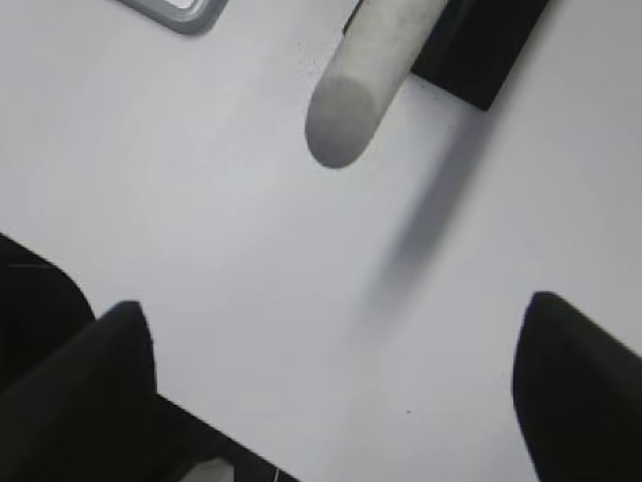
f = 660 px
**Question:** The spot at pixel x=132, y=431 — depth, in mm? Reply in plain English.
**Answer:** From where the picture was taken, the spot at pixel x=132, y=431 is about 111 millimetres away.

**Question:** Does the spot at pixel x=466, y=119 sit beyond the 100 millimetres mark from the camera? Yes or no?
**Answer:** yes

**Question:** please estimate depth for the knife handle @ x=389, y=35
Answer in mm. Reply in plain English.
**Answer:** The distance between the lens and the knife handle @ x=389, y=35 is 159 millimetres.

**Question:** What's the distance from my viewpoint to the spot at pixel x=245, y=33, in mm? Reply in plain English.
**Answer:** Along the camera's viewing axis, the spot at pixel x=245, y=33 is 311 millimetres out.

